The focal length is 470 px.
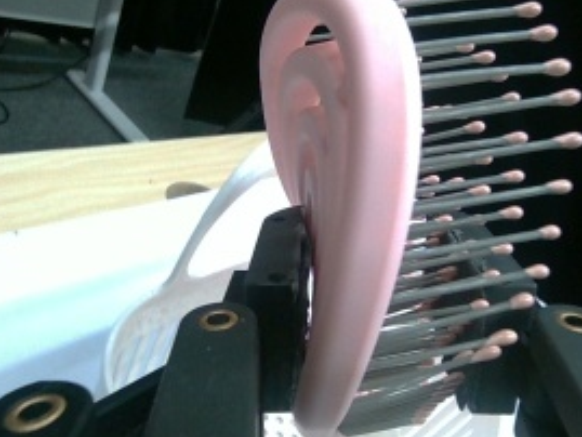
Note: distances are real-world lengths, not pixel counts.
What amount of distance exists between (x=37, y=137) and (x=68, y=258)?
1.333 meters

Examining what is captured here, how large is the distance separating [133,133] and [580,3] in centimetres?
132.2

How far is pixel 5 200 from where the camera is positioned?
0.320 meters

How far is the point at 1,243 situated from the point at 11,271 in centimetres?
2.1

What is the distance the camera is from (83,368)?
0.229m

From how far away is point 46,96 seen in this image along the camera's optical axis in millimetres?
1601

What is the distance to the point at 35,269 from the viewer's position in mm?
261

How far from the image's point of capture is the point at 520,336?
75 millimetres

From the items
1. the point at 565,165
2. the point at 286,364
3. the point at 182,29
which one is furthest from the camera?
the point at 182,29

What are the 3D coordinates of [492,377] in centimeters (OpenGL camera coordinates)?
(3.5, -2.7, -7.8)

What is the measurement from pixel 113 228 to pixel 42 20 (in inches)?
58.49

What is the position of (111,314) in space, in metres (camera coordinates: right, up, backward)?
(-0.095, -0.051, -0.259)

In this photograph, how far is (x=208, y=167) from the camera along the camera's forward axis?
0.446 m

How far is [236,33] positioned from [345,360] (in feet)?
5.144

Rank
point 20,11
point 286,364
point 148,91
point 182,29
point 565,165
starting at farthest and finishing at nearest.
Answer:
1. point 182,29
2. point 148,91
3. point 20,11
4. point 565,165
5. point 286,364

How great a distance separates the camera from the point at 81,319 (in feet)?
0.817

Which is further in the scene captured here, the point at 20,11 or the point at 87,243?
the point at 20,11

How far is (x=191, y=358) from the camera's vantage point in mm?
65

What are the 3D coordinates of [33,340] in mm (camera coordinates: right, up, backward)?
(-121, -58, -231)

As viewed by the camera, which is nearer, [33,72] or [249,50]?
[249,50]

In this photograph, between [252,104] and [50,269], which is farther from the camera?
[252,104]

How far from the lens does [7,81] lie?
157.7cm

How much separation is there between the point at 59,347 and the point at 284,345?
0.194 m
